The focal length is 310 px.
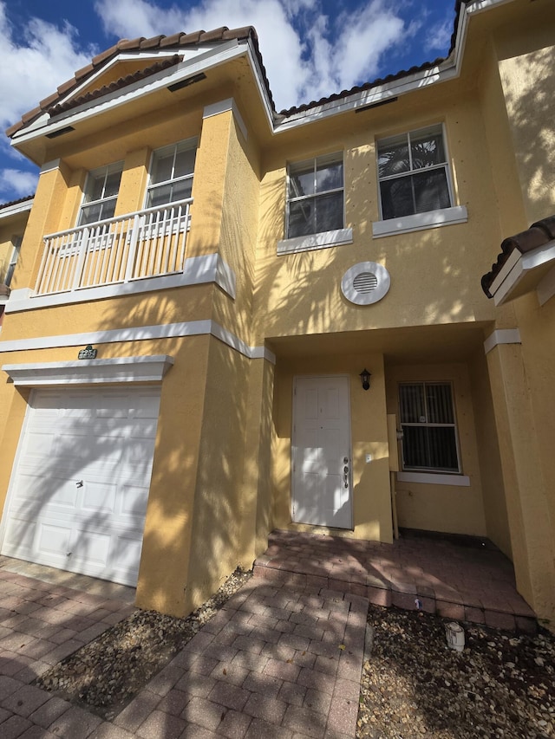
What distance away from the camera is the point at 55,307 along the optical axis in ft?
16.1

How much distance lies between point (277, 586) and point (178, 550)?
1.39 metres

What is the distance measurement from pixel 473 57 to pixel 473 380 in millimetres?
4832

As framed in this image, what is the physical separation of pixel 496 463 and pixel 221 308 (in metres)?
4.57

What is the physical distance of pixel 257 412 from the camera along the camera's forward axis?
4.76 metres

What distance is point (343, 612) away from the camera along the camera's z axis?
3.39 meters

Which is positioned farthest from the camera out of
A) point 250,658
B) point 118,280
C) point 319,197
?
point 319,197

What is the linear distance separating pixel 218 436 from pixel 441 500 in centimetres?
415

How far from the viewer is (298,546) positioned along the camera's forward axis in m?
4.79

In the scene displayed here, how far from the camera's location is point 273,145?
19.0ft

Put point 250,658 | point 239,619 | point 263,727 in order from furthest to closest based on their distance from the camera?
point 239,619 → point 250,658 → point 263,727

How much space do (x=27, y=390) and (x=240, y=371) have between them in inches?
135

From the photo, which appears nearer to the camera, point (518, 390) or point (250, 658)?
point (250, 658)

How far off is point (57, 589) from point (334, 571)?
3.39 metres

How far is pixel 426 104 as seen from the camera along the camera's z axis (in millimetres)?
4969

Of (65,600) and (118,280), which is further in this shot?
(118,280)

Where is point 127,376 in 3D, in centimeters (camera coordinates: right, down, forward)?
(-197, 9, 408)

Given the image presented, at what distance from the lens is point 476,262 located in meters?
4.15

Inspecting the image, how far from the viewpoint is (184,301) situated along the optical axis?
4.11 meters

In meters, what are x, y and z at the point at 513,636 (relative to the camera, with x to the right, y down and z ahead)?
(2.33, 2.63, 3.07)

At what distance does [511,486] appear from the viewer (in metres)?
3.61

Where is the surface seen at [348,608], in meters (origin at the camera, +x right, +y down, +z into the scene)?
(0.78, 2.64, 3.44)

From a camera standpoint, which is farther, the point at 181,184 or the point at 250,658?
the point at 181,184
